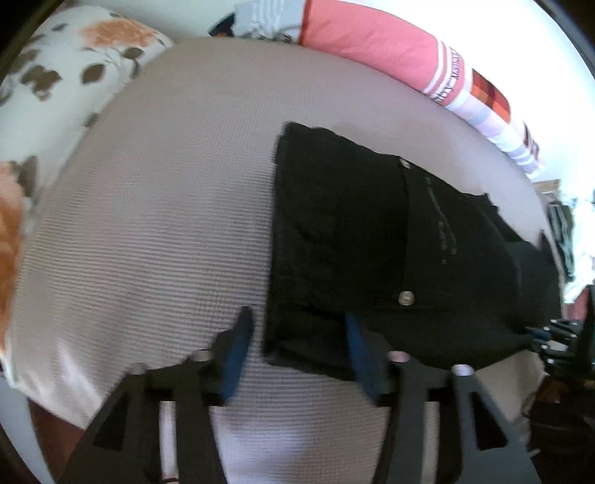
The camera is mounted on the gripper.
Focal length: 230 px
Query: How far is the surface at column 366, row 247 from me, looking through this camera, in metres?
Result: about 0.142 metres
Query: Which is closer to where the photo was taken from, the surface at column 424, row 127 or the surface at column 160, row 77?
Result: the surface at column 160, row 77
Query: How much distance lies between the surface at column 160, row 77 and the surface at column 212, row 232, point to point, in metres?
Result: about 0.276 metres
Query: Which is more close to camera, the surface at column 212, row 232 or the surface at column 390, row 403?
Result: the surface at column 390, row 403
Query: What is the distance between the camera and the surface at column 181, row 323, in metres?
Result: about 0.124 metres
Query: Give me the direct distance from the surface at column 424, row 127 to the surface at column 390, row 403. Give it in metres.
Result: about 0.390 metres
